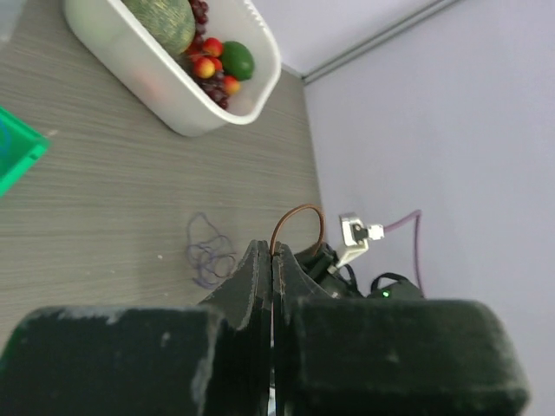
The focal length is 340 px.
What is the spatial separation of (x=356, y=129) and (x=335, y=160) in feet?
0.35

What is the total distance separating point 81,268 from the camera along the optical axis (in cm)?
46.7

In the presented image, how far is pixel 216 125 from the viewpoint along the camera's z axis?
1.903 feet

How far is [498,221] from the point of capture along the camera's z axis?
2.377 ft

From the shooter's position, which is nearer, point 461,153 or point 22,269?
point 22,269

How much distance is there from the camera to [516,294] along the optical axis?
2.285ft

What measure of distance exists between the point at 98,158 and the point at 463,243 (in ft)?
2.47

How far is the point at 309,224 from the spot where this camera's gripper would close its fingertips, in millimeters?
754

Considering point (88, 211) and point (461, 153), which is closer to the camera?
point (88, 211)

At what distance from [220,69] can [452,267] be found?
66.3 centimetres

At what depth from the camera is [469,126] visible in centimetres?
76.9

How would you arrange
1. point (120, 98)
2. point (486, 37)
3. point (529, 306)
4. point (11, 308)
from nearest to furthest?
point (11, 308)
point (120, 98)
point (529, 306)
point (486, 37)

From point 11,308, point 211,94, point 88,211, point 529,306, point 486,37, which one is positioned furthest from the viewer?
point 486,37

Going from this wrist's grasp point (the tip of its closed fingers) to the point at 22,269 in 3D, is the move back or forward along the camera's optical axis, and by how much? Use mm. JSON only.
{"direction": "forward", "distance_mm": 267}

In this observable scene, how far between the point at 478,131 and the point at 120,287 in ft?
2.58

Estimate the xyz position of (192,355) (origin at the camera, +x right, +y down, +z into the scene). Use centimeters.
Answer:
(-0.8, 1.4, 3.1)

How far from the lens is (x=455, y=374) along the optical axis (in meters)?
0.03

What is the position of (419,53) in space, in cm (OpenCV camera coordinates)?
(35.6, -39.6, 85.3)

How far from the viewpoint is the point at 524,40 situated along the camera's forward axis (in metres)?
0.71

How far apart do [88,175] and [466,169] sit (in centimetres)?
75.8

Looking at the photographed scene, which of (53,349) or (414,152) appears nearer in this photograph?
(53,349)

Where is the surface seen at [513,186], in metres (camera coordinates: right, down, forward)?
(0.496, -0.049, 0.710)

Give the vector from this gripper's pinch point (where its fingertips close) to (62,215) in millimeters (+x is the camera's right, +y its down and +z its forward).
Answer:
(-294, -11, 314)

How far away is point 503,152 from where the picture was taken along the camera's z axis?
72.4 cm

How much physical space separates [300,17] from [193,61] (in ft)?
1.14

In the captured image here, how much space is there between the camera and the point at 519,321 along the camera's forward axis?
69.0 centimetres

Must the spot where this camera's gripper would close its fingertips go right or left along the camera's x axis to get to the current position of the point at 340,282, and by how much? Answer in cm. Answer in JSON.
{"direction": "right", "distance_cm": 8.4}
